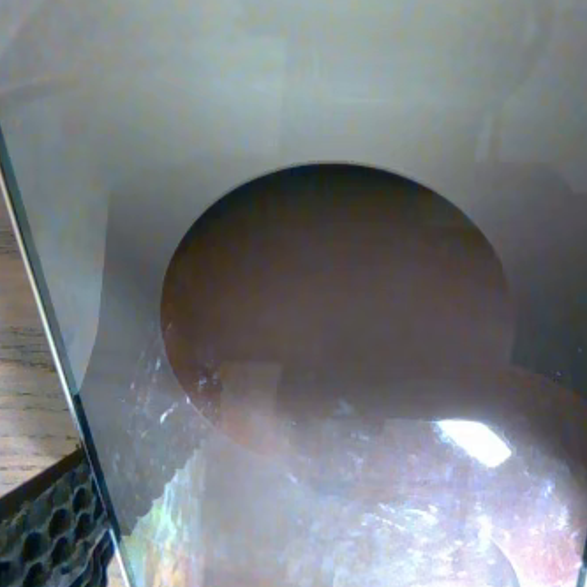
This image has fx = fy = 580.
Q: Robot: what's my move to the phone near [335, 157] in my own frame, on all axes?
[a] right 0.1 cm, then down 5.5 cm, then back 0.1 cm
[b] right 0.1 cm, then up 5.5 cm, then back 0.1 cm
A: [b]
